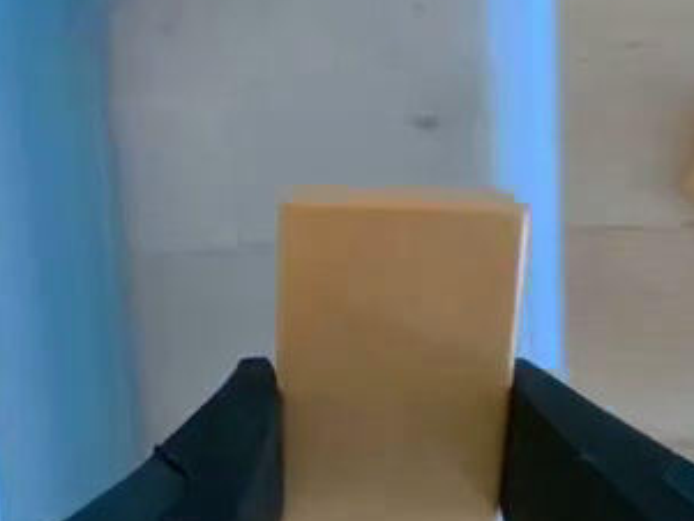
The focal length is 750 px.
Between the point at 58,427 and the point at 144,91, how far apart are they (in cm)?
10.0

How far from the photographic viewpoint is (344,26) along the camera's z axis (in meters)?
0.213

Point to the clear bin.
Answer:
(35, 199)

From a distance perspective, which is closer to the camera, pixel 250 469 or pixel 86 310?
pixel 250 469

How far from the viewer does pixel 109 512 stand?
0.207ft

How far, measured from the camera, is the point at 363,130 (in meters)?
0.215

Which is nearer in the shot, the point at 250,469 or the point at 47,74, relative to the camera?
the point at 250,469

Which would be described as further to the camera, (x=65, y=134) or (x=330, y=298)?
(x=65, y=134)

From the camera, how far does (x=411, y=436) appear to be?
9.4cm

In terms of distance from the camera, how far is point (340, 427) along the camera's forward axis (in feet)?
0.308

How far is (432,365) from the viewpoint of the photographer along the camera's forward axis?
0.092m

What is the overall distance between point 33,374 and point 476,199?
13.2 cm

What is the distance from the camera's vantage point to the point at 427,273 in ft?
0.296

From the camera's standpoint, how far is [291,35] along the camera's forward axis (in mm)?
215

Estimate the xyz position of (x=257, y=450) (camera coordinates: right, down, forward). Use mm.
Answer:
(-10, 20, 78)

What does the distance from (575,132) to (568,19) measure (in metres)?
0.031

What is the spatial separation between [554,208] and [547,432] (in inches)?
5.31

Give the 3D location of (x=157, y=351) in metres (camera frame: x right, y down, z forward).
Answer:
(-0.058, 0.028, 0.225)
